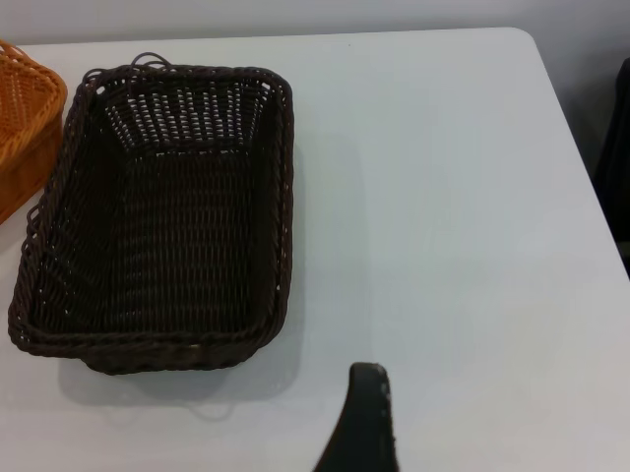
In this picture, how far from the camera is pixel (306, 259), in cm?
55.2 cm
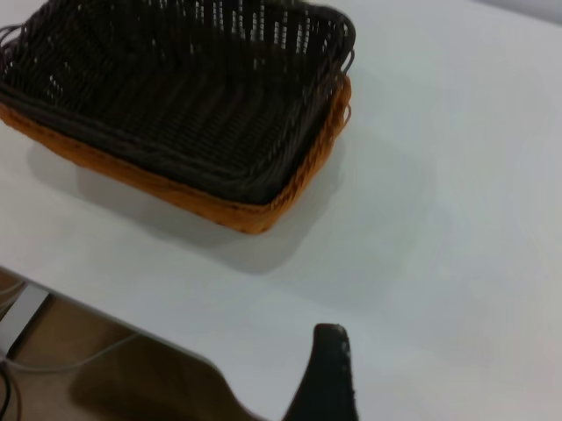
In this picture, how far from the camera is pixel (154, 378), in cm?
112.8 cm
